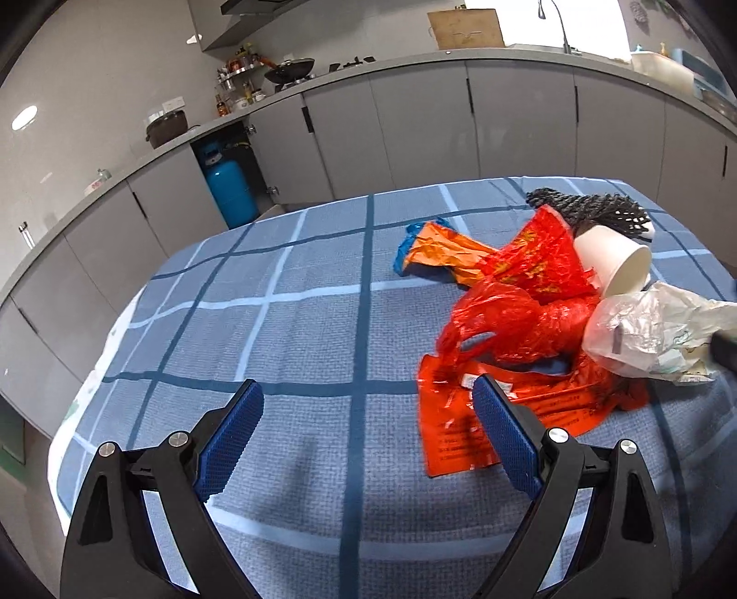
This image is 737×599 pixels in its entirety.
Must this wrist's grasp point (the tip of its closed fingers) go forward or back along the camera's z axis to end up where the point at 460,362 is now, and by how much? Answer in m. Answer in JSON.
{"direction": "forward", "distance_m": 0.020}

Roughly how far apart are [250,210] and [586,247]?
1882 mm

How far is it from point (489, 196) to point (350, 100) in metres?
1.12

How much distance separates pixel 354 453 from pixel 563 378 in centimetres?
13.4

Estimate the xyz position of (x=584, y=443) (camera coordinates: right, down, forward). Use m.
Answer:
(0.129, 0.083, 0.114)

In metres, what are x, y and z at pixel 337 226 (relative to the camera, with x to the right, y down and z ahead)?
(-0.037, -0.100, 0.367)

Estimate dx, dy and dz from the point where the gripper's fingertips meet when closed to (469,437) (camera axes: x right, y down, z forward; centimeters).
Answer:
(5.7, 3.9, 0.5)

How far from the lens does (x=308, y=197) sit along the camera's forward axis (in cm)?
164.6

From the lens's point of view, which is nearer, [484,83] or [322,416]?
[322,416]

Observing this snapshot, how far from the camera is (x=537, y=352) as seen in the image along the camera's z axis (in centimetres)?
14.8

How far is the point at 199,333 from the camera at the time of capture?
271 millimetres

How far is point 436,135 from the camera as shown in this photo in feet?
3.43

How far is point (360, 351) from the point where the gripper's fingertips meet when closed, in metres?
0.08

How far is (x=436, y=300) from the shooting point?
231mm

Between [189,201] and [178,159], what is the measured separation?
0.24m

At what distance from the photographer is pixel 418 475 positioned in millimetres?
135

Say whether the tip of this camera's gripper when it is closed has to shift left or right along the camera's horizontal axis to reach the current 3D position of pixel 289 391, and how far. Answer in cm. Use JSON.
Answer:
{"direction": "left", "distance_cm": 5.5}

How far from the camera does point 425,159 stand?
45.37 inches

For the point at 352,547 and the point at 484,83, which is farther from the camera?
the point at 484,83

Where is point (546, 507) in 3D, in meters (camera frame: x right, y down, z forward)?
(0.040, 0.046, 0.041)

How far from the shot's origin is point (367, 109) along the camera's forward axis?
1086 millimetres

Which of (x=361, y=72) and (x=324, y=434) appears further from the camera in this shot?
(x=361, y=72)

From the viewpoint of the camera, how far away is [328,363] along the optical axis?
209mm

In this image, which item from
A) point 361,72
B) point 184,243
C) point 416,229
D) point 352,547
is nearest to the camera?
point 352,547

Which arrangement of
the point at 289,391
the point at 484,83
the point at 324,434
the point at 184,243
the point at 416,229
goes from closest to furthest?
the point at 324,434 → the point at 289,391 → the point at 416,229 → the point at 484,83 → the point at 184,243

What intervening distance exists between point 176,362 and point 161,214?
1274 mm

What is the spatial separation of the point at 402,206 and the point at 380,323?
0.20m
